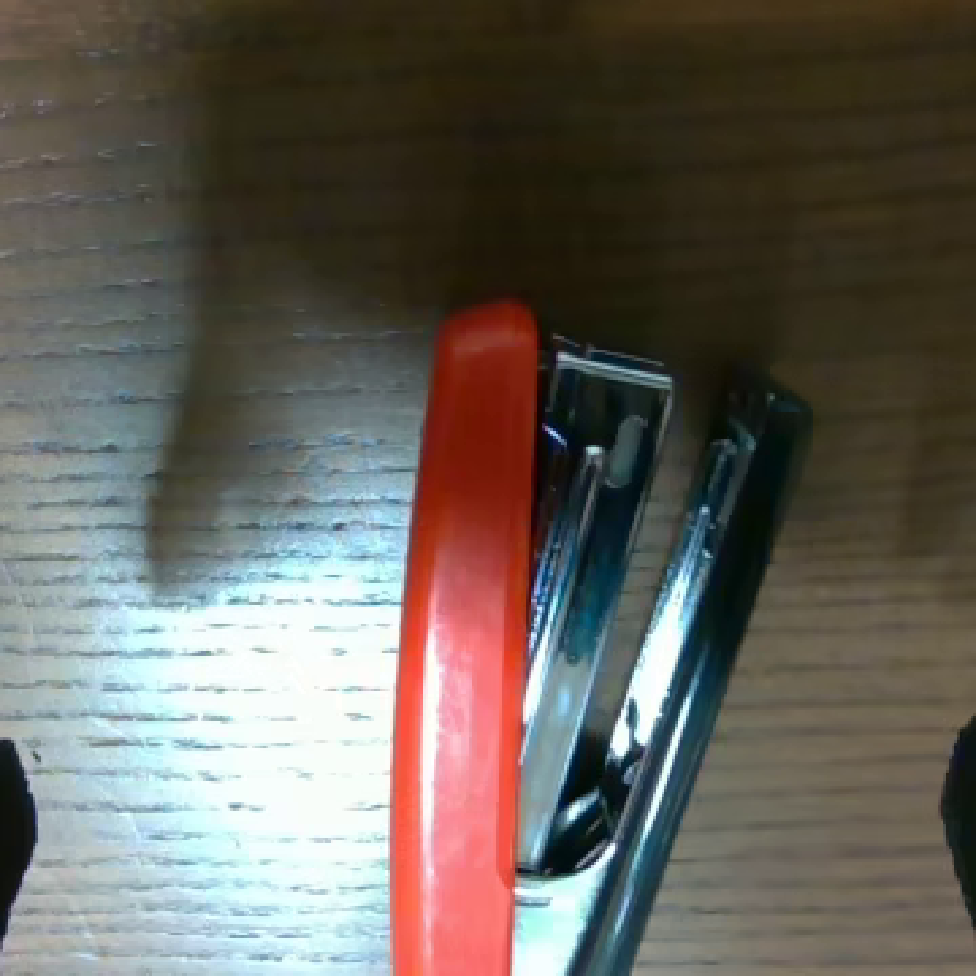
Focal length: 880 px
Along the approach direction, how far must the gripper still advance to reach the stapler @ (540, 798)?
[A] 10.5 cm
[B] 2.6 cm
[C] 5.2 cm
[D] 1.3 cm
Answer:
[D] 1.3 cm
Give me the side offset to the stapler, measured from the fingertips.
Answer:
Right: 1.1 cm.
